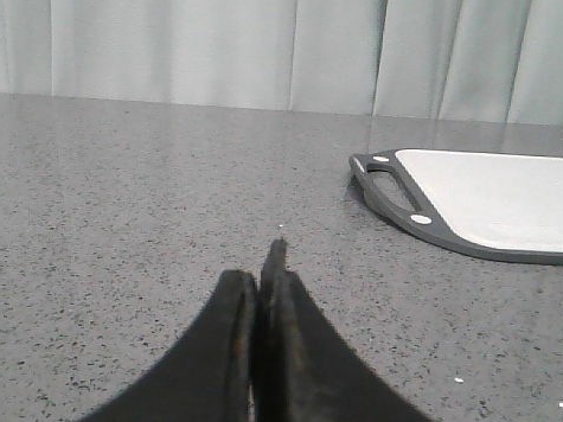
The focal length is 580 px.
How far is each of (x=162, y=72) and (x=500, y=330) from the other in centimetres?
57.8

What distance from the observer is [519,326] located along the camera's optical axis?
0.324 m

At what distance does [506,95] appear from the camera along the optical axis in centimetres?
81.1

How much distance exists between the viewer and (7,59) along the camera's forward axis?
745mm

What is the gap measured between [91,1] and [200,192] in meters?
0.389

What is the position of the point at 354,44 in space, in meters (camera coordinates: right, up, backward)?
(0.097, 0.219, -0.758)

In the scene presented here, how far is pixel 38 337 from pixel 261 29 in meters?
0.555

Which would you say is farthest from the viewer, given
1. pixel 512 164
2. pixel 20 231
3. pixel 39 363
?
pixel 512 164

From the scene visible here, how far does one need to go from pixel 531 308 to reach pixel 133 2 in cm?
59.8

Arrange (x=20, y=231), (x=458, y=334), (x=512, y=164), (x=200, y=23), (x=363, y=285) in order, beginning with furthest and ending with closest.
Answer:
(x=200, y=23) → (x=512, y=164) → (x=20, y=231) → (x=363, y=285) → (x=458, y=334)

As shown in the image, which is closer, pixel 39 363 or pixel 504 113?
pixel 39 363

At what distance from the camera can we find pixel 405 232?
0.430m

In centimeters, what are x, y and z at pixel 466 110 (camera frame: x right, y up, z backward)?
(25.6, 13.9, -80.9)

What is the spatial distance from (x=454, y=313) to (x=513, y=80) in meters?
0.571

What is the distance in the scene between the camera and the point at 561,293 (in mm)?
364

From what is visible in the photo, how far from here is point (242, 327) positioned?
0.100 meters

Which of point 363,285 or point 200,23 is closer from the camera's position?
point 363,285

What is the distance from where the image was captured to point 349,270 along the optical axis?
369mm

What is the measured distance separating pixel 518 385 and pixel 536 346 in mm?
38

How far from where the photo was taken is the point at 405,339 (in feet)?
0.997

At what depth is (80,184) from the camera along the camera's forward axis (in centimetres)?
47.5

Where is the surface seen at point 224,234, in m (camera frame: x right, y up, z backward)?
(-0.040, -0.016, -0.406)

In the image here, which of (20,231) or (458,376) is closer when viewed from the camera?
(458,376)
